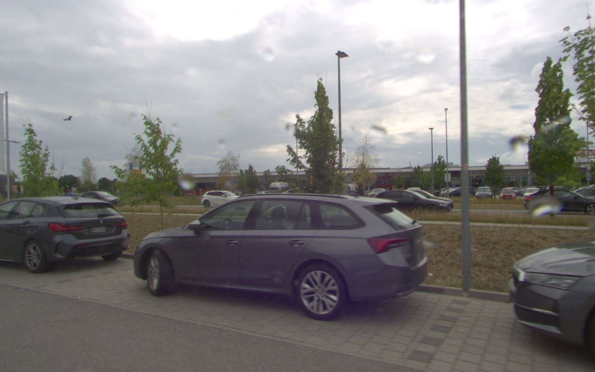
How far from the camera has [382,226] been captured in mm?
4249

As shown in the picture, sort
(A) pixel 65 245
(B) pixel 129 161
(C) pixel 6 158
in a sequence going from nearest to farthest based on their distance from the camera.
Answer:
1. (A) pixel 65 245
2. (C) pixel 6 158
3. (B) pixel 129 161

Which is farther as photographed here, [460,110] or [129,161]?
[129,161]

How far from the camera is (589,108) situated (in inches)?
315

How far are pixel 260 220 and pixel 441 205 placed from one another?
1775 cm

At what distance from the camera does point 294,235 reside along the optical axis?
4.57 metres

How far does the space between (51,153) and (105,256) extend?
521 inches

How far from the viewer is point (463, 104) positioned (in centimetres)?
576

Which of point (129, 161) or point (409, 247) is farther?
point (129, 161)

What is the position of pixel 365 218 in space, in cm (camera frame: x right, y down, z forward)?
(81, 36, 435)

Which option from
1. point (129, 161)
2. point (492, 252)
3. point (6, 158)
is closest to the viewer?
point (492, 252)

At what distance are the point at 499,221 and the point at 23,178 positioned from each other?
21.9 m

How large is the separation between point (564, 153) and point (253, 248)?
50.3 feet

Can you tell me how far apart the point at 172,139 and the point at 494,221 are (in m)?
13.9

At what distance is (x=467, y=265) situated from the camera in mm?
11292

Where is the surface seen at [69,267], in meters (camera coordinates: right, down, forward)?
(-4.69, 1.61, 7.92)

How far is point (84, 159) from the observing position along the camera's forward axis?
57510 mm

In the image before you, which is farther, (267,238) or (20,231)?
(20,231)

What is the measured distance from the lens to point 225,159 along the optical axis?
4897 cm

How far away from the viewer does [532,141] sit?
15822 mm

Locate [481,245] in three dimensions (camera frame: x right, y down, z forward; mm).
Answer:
(6020, 1848, 11852)

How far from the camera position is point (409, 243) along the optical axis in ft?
14.4

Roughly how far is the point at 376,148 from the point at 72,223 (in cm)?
3681
